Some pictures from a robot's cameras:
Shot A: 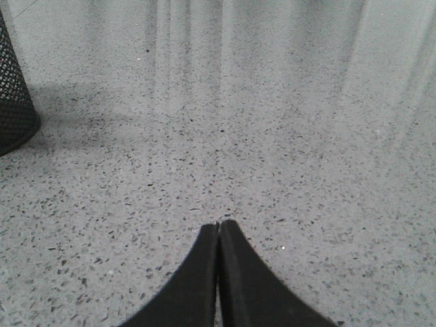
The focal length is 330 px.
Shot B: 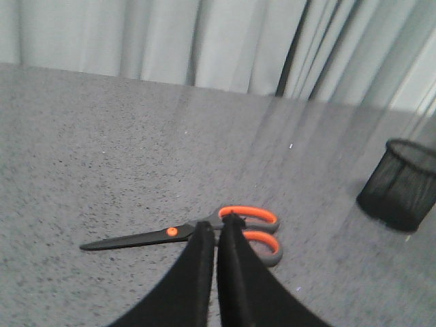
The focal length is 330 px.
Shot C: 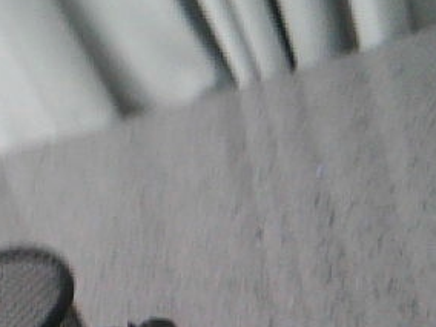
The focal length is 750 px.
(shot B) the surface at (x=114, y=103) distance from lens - 51.5 centimetres.
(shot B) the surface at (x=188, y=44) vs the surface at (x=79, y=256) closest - The surface at (x=79, y=256).
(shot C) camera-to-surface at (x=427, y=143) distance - 49.8 centimetres.
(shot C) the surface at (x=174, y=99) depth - 72.8 centimetres.
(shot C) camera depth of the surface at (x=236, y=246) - 45.1 centimetres.
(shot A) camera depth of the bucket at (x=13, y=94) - 21.7 centimetres.
